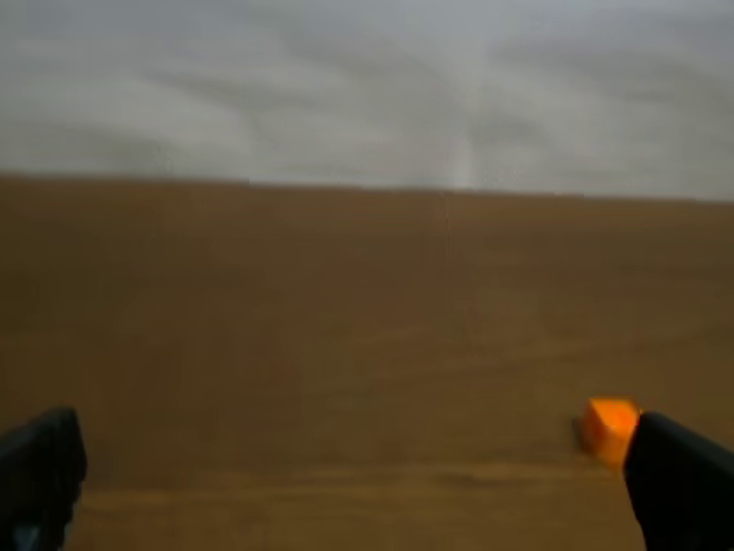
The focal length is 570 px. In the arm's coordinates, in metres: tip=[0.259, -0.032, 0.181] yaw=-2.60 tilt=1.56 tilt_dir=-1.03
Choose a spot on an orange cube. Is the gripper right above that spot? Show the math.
Orange cube: pixel (609, 426)
Going straight down, the gripper lands: below the image
Offset right in the image: about 0.163 m
Offset up in the image: about 0.186 m
Image right, in the arm's axes = (cos(yaw), sin(yaw)) = (cos(-2.60), sin(-2.60)) = (-0.857, -0.516)
Image up, in the arm's axes = (-sin(yaw), cos(yaw)) = (0.516, -0.857)
Move = offset right * image right + offset up * image up = 0.163 * (-0.857, -0.516) + 0.186 * (0.516, -0.857) = (-0.044, -0.244) m
Goal = tip + move = (0.259, -0.032) + (-0.044, -0.244) = (0.215, -0.276) m
Length of the move = sqrt((-0.044)^2 + (-0.244)^2) = 0.248 m
Lined up (within 0.02 m)? 0.248 >= 0.02, so no
